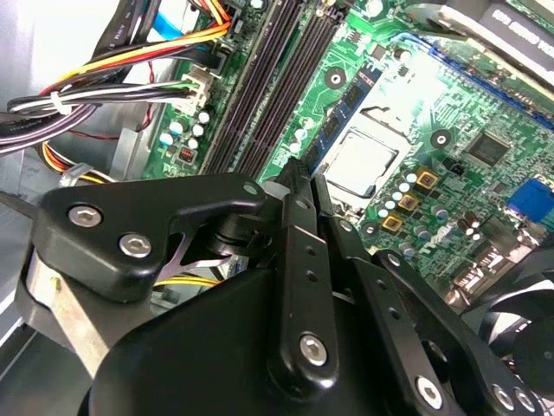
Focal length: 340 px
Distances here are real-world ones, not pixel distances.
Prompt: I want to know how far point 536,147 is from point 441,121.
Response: 6.4 cm

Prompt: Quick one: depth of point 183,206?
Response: 9.3 cm

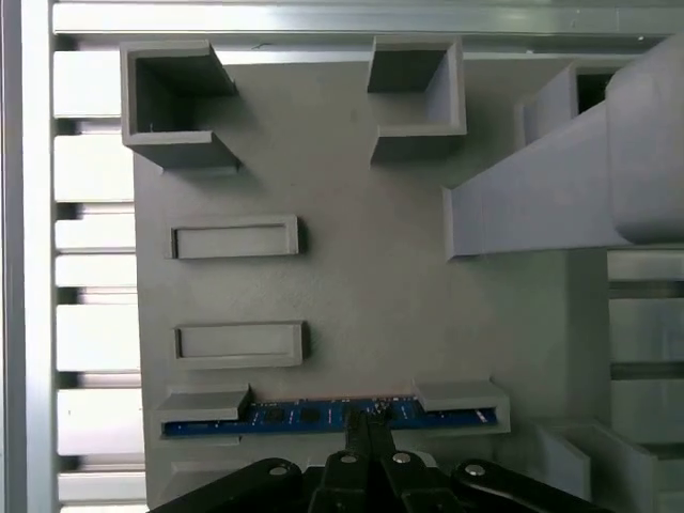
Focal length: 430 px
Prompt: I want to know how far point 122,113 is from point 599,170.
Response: 15.3 cm

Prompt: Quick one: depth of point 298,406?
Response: 18.6 cm

